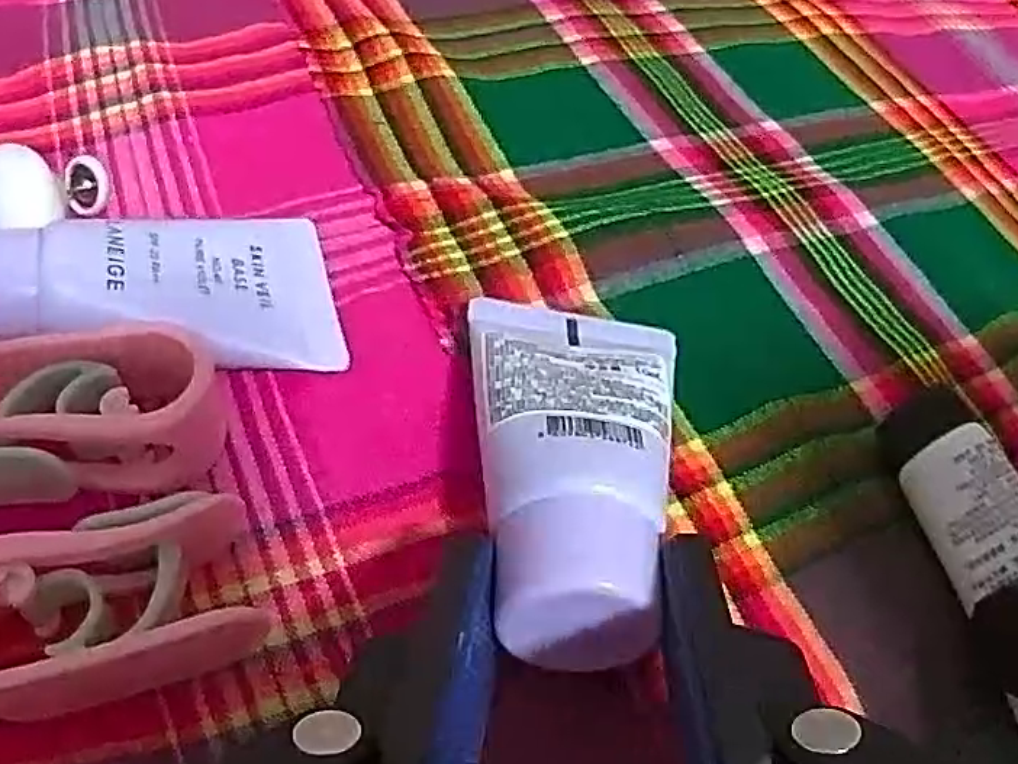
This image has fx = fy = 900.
**Question:** Suppose a calibration error shifted a marker from the pink clip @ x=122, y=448 to the white tube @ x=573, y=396. In which direction is the shift, right or left?
**Answer:** right

**Question:** If a cover slid in from the right edge of the image, would the white tube be hidden before or after the pink clip?
**Answer:** before

